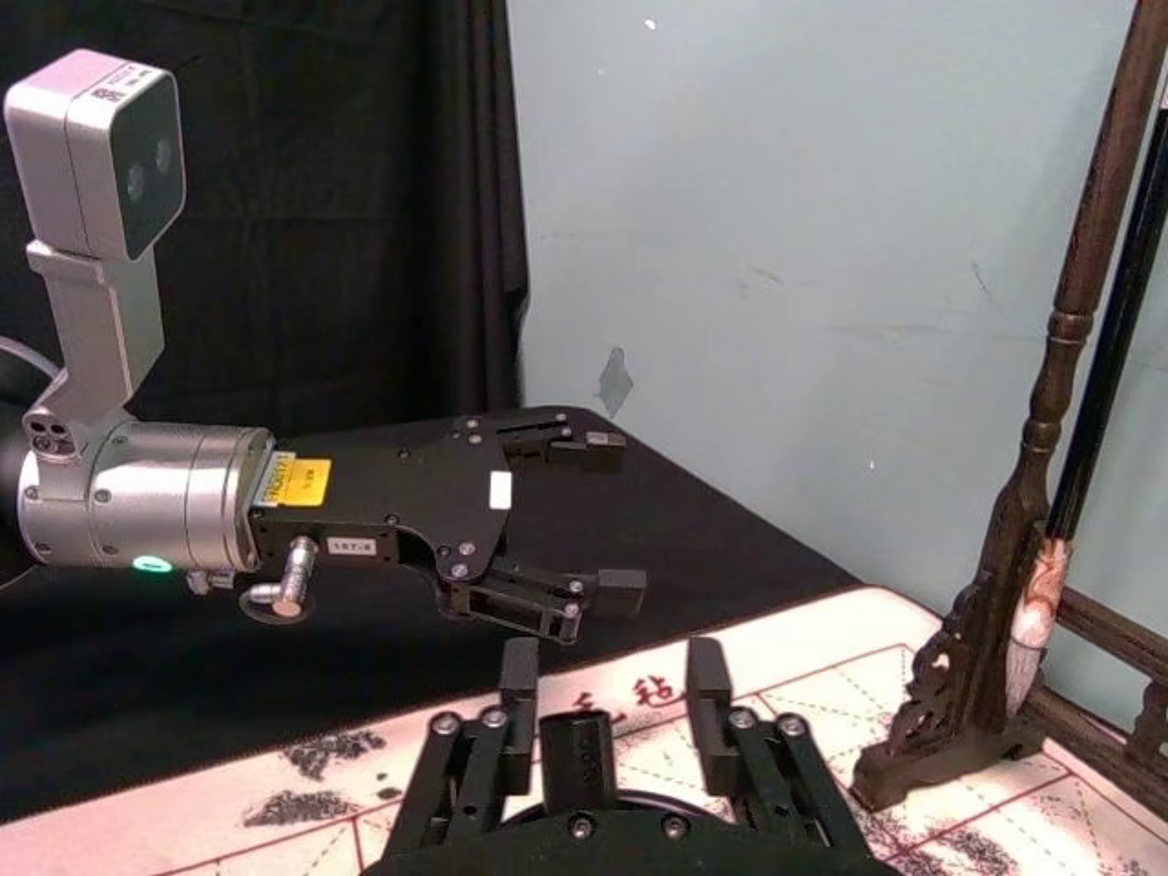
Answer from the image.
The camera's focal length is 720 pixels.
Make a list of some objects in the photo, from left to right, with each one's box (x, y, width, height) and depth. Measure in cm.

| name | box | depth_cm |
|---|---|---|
| black curtain | [0, 0, 527, 434] | 84.8 |
| white calligraphy practice mat | [0, 588, 1168, 288] | 30.2 |
| dark wooden brush stand | [852, 0, 316, 819] | 30.7 |
| black calligraphy brush | [1006, 89, 162, 626] | 25.8 |

